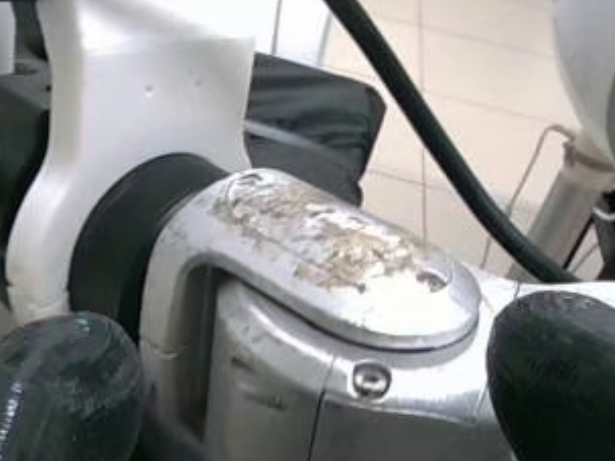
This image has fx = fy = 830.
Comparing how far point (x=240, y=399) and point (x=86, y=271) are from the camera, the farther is point (x=86, y=271).
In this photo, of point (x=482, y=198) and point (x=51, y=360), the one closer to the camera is point (x=51, y=360).
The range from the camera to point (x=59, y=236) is 16 centimeters.
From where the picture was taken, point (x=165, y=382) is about 15 centimeters away.
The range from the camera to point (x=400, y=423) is 12 centimeters.
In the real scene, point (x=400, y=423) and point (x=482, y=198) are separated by 7 centimeters, point to point.
